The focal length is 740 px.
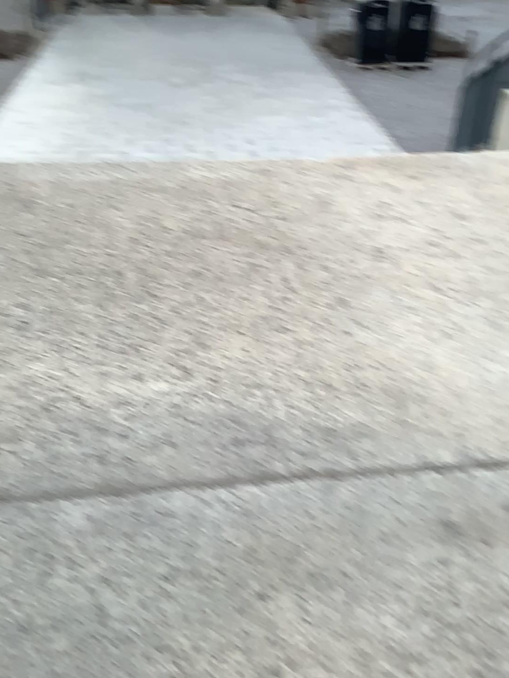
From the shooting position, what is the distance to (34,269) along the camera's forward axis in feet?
9.53

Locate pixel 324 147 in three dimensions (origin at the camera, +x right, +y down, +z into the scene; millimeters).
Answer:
(388, -1066, 4053)

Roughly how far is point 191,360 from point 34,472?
635 millimetres

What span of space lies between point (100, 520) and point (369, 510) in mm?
671

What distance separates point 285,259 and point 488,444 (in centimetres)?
123

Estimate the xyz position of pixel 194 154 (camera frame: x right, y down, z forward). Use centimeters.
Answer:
(-33, -101, 398)

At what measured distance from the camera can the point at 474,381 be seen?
7.68 ft

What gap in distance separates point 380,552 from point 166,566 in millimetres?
503

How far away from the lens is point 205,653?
62.2 inches

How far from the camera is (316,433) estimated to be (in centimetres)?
213

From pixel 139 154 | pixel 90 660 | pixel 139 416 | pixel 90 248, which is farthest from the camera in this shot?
pixel 139 154

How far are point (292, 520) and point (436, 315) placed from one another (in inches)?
44.0

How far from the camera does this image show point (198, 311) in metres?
2.67

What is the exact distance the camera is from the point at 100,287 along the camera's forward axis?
2.80m

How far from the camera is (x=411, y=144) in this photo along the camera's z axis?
432 centimetres

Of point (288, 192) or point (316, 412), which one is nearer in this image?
point (316, 412)

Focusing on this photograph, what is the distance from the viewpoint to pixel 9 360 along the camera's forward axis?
7.87 ft

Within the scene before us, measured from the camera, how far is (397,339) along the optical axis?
254cm

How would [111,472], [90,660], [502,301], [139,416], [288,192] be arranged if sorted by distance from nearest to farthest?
[90,660] < [111,472] < [139,416] < [502,301] < [288,192]

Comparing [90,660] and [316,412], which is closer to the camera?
[90,660]

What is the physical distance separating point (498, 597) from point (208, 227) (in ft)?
6.68

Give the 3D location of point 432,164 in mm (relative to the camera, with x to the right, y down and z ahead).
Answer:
(958, -937, 3917)

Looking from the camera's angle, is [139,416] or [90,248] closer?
[139,416]
